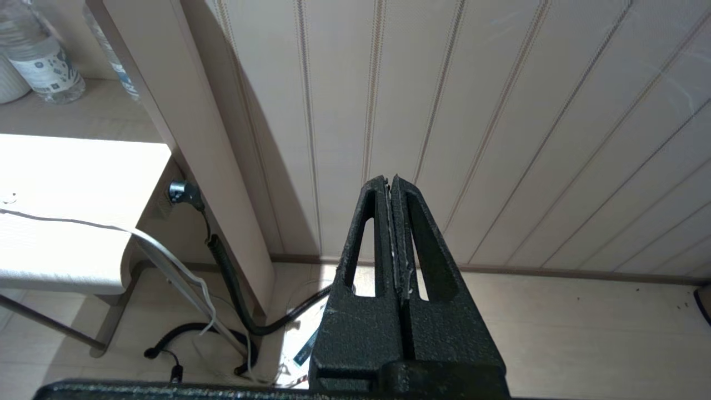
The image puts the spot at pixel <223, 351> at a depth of 1.095 m.
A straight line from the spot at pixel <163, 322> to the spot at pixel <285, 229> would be 0.503 m long.
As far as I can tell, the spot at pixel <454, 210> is 0.956 m from the camera.
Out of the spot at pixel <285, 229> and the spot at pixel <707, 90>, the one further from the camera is the spot at pixel <285, 229>.
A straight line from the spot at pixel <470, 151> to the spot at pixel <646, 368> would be 0.918 m long.
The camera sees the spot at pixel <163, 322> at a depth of 1.136 m.
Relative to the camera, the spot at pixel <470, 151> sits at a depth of 0.773 m.
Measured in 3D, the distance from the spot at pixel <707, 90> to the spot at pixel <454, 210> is 0.538 m.
